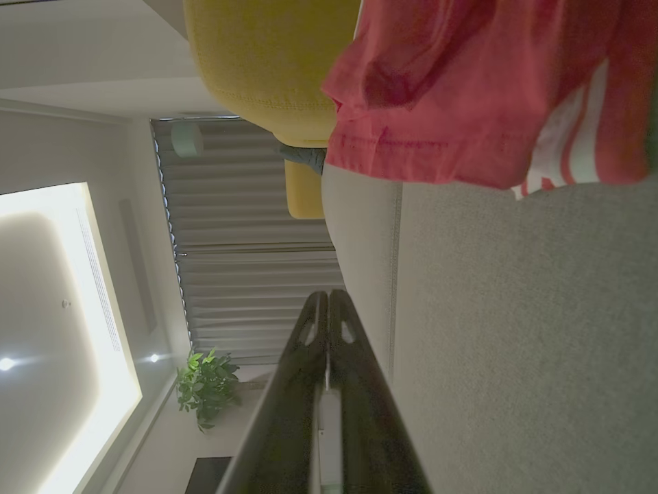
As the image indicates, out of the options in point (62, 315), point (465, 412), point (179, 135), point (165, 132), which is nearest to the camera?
point (465, 412)

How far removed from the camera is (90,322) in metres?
2.821

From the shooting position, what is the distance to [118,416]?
10.052 ft

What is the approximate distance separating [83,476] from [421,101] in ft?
11.836

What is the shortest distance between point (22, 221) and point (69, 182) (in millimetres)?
620

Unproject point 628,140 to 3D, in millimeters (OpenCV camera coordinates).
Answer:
(99, -35, 112)

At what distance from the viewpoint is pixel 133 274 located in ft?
11.940

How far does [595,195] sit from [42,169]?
3242 millimetres

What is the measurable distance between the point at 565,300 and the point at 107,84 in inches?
88.60

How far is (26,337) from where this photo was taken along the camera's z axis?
7.113ft

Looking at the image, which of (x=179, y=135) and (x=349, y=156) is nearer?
(x=349, y=156)

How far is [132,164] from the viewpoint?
365.9 centimetres

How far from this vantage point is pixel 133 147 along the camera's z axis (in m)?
3.617

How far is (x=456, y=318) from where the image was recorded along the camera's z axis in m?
0.250

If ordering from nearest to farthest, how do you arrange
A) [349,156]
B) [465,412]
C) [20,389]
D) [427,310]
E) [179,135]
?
[349,156] < [465,412] < [427,310] < [20,389] < [179,135]

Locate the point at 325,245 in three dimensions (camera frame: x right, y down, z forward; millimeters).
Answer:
(-45, -16, 4002)

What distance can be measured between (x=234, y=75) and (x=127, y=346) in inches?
138.56

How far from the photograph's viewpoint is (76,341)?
103.35 inches

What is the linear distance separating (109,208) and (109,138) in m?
0.687

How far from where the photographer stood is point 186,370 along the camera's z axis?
3.577 metres

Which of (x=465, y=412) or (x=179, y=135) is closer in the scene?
(x=465, y=412)

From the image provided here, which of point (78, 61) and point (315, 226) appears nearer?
point (78, 61)

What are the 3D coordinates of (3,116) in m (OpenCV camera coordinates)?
(-2.085, -0.843, 2.124)
